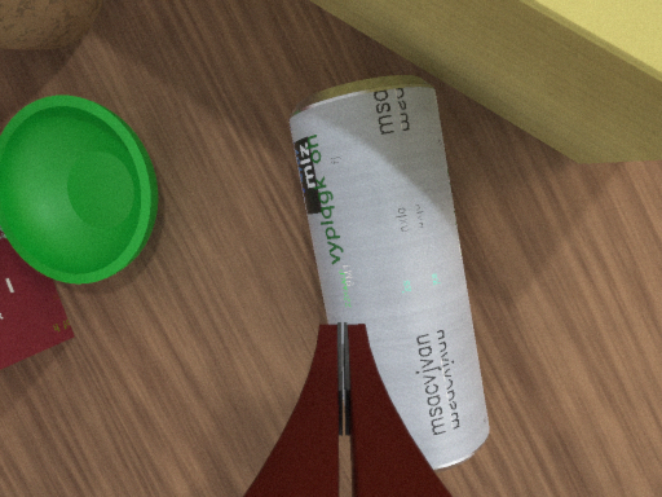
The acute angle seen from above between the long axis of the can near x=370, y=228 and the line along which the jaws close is 79 deg.
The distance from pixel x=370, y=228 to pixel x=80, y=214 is 16 centimetres.
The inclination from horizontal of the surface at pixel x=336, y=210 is 23 deg.
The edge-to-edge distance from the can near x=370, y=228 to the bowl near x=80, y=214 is 7 centimetres.
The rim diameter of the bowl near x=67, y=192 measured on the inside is 7 centimetres.
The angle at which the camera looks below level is 74 deg.
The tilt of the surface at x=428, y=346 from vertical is 63 deg.
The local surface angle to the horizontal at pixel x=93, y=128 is 38 deg.
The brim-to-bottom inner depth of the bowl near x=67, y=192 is 2 centimetres.
